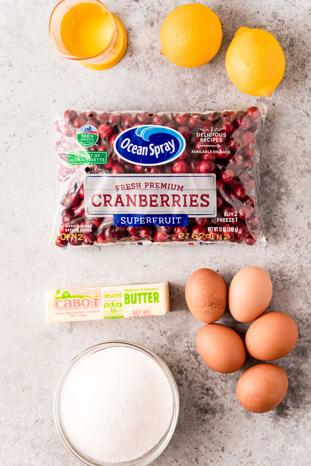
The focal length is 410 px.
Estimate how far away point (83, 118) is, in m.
0.41
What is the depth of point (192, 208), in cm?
40.5
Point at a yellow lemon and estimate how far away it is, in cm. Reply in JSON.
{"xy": [255, 62], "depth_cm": 38.3}
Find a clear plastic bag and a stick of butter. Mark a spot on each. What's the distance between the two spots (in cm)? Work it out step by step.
Clear plastic bag: pixel (157, 177), depth ≈ 40.4 cm
Stick of butter: pixel (106, 302), depth ≈ 40.6 cm
Difference in the image plane ≈ 13.3 cm
Depth difference = 40.6 - 40.4 = 0.2 cm
Straight-line distance = √(difference in the image plane² + depth difference²) = √(13.3² + 0.2²) = 13.3 cm
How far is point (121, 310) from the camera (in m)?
0.41
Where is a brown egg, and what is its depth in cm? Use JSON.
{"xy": [206, 295], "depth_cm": 37.9}
